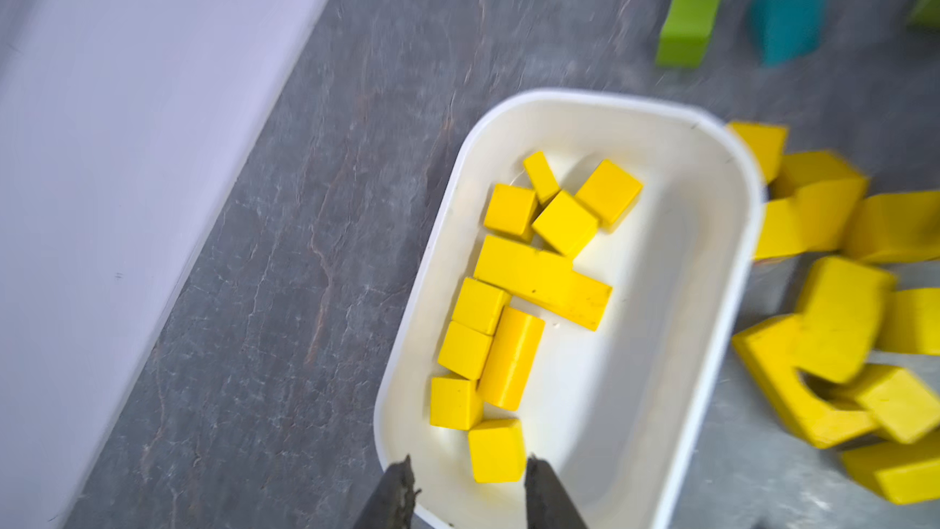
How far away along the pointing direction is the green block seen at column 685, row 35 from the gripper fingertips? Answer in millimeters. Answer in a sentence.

Only counting the approach direction, the green block seen at column 685, row 35 is forward of the fingertip plane by 208 mm.

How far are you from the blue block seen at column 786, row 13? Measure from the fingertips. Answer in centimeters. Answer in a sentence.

The distance separating the blue block seen at column 786, row 13 from the fingertips is 30.4 cm.

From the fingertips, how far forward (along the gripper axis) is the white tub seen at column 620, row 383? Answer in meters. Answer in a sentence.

Along the tool axis, the white tub seen at column 620, row 383 sits beyond the tool tip by 0.124 m.

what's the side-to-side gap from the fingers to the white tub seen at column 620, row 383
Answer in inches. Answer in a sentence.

The TCP must translate sideways to align with the white tub seen at column 620, row 383, by 4.2 in to the right.

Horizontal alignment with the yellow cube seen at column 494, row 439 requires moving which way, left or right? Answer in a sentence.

To grasp the yellow cube seen at column 494, row 439, the jaws have to slide right.

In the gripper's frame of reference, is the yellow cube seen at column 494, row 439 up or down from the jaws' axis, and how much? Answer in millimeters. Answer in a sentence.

For the arm to point straight at the yellow cube seen at column 494, row 439, its up/down shift in the tool frame is 105 mm down.

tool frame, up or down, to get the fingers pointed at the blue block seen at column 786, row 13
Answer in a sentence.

For pointing at the blue block seen at column 786, row 13, the required vertical shift in the end effector's frame is up.

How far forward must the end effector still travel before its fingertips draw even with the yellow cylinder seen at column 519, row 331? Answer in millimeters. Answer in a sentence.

Counting only the direction the gripper points, the yellow cylinder seen at column 519, row 331 is ahead of the jaw tips by 137 mm.

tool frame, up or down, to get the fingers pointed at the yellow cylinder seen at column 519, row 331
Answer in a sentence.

For pointing at the yellow cylinder seen at column 519, row 331, the required vertical shift in the gripper frame is down.

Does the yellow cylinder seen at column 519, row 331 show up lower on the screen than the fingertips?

No.

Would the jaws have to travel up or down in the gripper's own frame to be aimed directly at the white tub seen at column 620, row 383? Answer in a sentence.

For pointing at the white tub seen at column 620, row 383, the required vertical shift in gripper coordinates is down.

